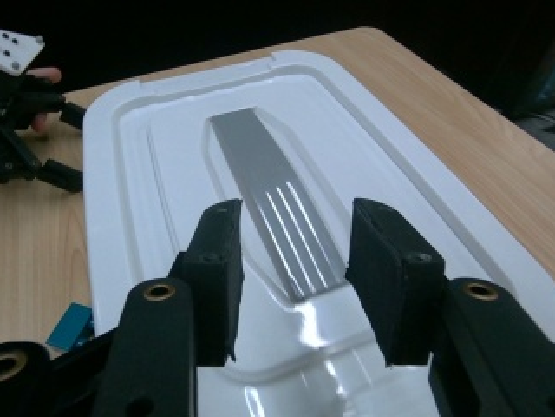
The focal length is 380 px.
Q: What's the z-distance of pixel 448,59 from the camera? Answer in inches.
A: I'd say 49.6 inches.
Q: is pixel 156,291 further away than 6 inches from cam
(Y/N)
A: N
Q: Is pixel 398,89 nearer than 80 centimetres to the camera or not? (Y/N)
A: Y
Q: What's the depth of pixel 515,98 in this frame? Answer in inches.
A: Roughly 50.1 inches from the viewpoint.
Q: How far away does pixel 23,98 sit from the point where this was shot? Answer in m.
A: Estimated at 0.347 metres.
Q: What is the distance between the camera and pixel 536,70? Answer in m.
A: It's roughly 1.202 metres from the lens.
